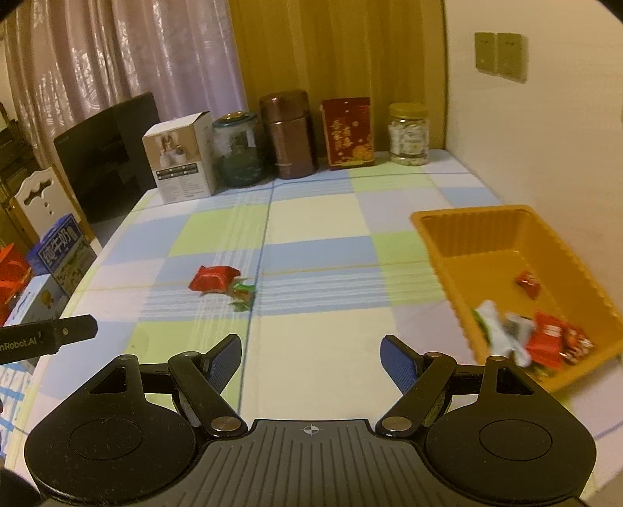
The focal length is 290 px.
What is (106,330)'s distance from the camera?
0.356 metres

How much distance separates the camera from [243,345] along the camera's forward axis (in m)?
0.325

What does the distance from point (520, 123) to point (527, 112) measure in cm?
3.3

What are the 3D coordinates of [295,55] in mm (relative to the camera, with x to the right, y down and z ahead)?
(-32, -489, 534)

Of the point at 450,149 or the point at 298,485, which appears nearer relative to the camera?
the point at 298,485

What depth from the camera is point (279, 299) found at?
0.372 m

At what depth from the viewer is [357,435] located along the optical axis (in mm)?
54

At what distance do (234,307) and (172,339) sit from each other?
0.309 feet

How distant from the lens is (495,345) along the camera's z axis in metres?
0.227

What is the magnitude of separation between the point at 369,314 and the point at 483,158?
0.460 meters

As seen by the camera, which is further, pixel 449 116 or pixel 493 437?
pixel 449 116

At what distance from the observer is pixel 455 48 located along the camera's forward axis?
18.46 inches

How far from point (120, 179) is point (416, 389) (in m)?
1.002

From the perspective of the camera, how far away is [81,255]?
80.2cm

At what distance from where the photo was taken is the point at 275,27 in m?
0.484

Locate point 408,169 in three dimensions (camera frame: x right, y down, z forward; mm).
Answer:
(223, -227, 607)

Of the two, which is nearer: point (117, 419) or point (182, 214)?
point (117, 419)
